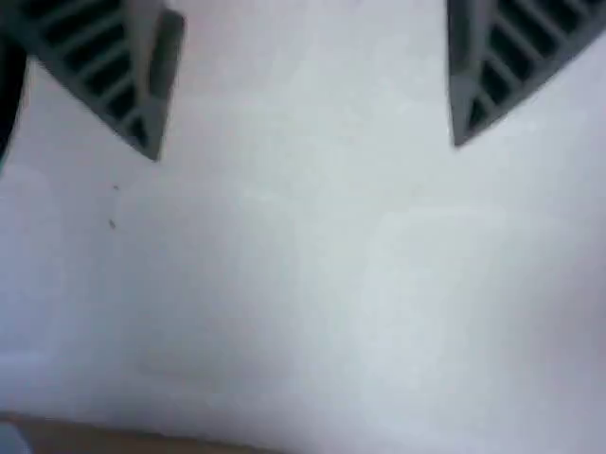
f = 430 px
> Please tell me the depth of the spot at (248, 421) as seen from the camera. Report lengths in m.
0.183 m
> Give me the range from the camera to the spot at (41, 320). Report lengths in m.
0.173 m
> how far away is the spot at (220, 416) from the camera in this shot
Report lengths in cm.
18.2 cm
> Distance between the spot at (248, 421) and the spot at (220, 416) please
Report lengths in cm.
1.2 cm
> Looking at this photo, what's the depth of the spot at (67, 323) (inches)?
6.9 in
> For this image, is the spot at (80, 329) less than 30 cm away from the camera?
yes
